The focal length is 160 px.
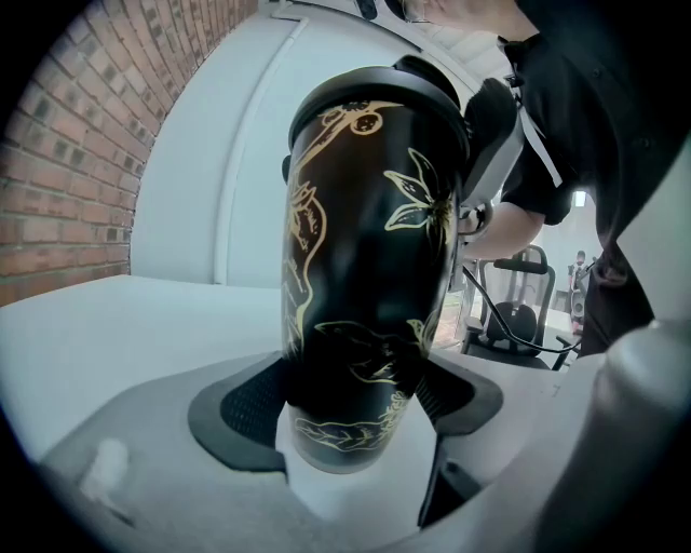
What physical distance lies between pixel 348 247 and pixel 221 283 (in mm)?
566

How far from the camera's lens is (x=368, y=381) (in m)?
0.07

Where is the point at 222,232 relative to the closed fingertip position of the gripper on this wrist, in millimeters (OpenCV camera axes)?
(-405, -179, 326)

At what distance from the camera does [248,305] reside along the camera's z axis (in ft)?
1.14

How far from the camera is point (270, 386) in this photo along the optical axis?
7.9cm

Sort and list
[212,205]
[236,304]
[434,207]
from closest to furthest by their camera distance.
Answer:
[434,207] → [236,304] → [212,205]

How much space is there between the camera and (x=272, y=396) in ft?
0.26

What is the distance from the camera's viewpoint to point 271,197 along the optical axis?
49.3 centimetres

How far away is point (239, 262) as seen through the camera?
48.3 cm

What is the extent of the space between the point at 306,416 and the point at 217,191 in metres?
0.63

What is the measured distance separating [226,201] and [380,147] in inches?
22.72

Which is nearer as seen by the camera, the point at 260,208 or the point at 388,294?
the point at 388,294

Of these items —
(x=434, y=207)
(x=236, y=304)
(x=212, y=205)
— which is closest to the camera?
(x=434, y=207)

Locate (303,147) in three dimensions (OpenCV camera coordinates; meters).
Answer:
(-0.021, -0.059, 0.064)

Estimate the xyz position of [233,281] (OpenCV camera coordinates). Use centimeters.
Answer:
(-38.4, 3.1, 48.2)

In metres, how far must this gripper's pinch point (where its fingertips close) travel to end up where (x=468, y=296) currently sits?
1.85

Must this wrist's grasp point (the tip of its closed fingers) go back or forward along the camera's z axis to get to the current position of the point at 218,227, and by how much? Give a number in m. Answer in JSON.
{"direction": "forward", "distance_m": 0.320}

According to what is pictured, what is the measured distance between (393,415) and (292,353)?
71 millimetres

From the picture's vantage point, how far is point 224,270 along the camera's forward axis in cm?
45.3

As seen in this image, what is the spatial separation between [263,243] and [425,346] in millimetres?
554

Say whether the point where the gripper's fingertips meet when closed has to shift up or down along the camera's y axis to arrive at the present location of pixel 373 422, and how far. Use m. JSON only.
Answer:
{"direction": "down", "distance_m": 0.034}

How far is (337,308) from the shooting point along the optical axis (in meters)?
0.06

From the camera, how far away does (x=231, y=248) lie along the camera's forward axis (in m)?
0.47

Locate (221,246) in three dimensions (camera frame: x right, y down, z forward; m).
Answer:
(-0.401, -0.081, 0.440)

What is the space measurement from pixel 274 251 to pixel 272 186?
8.83 inches

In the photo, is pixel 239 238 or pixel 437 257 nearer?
pixel 437 257

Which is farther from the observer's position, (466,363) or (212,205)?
(212,205)
